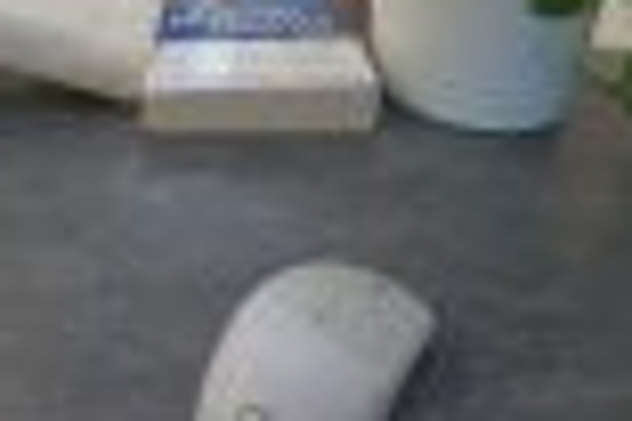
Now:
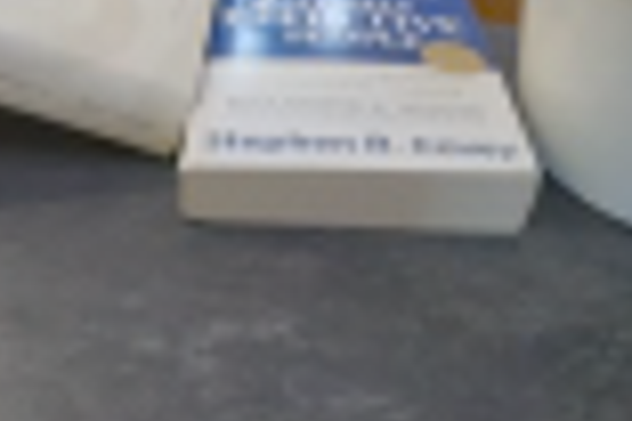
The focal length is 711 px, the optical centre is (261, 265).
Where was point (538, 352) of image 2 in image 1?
[384, 187]
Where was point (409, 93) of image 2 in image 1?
[293, 52]
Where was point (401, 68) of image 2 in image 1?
[289, 42]
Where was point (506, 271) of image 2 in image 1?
[363, 150]
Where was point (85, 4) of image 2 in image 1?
[74, 8]
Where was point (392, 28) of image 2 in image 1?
[284, 22]
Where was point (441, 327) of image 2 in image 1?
[316, 177]
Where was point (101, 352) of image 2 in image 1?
[92, 198]
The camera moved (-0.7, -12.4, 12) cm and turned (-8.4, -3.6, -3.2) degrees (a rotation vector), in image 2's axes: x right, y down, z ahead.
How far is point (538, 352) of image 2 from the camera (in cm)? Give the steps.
Same point in image 1: (384, 187)
Lens distortion: too large to triangulate
Estimated depth ≈ 24.3 cm
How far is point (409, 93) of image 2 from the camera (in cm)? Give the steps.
Same point in image 1: (293, 52)
Lens distortion: too large to triangulate
Estimated depth ≈ 29.6 cm
